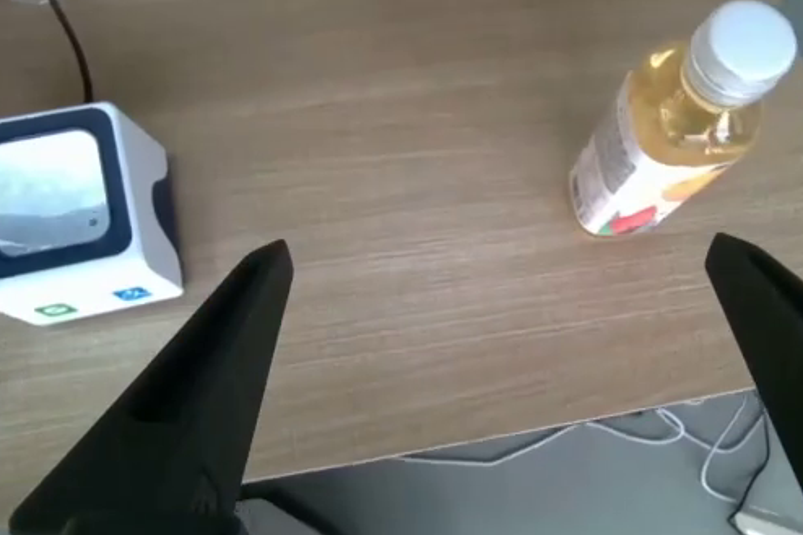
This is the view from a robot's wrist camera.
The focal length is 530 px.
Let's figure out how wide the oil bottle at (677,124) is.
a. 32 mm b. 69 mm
b
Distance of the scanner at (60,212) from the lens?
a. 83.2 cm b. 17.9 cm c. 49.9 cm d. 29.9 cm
d
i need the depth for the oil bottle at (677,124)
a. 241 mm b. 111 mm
a
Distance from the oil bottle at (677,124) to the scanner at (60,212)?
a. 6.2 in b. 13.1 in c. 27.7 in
b
